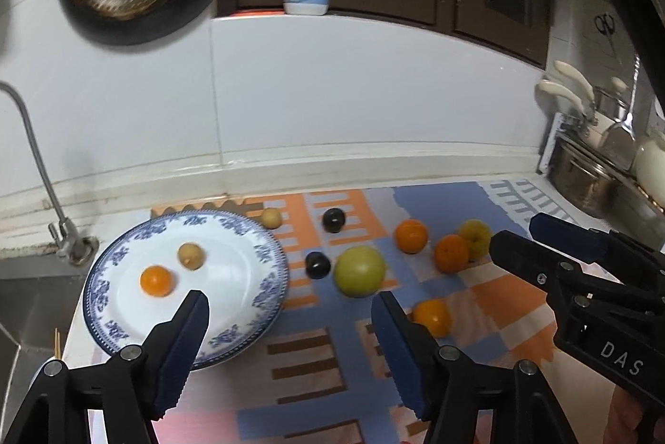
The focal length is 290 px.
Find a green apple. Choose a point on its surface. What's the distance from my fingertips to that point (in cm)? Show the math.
Where the fingertips would meet: at (289, 296), depth: about 13.1 cm
Green apple: at (360, 271), depth: about 25.0 cm
Forward = object depth - fingertip depth = 25.0 - 13.1 = 11.9 cm
Right of the fingertips: about 6.2 cm
Down from the fingertips: about 1.0 cm
Distance = sqrt(forward^2 + right^2 + down^2) = sqrt(11.9^2 + 6.2^2 + 1.0^2) = 13.5 cm
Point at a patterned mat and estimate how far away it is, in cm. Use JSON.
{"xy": [317, 416], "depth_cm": 17.7}
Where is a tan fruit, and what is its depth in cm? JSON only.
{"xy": [190, 255], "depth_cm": 27.5}
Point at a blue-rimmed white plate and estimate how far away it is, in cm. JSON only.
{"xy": [246, 278], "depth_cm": 28.2}
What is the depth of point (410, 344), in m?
0.079
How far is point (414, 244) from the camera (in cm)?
29.9
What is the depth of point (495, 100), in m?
0.410
